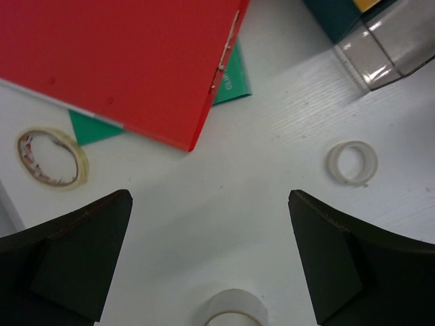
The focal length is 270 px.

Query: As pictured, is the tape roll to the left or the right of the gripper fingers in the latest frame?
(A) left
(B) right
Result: (A)
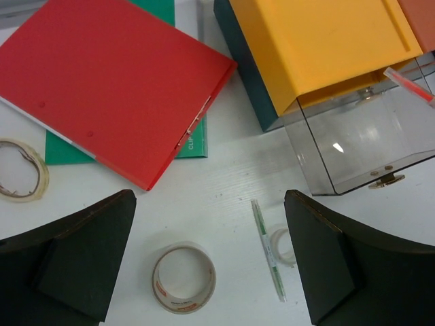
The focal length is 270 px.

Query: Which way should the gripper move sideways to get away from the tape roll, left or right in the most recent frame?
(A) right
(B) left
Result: (A)
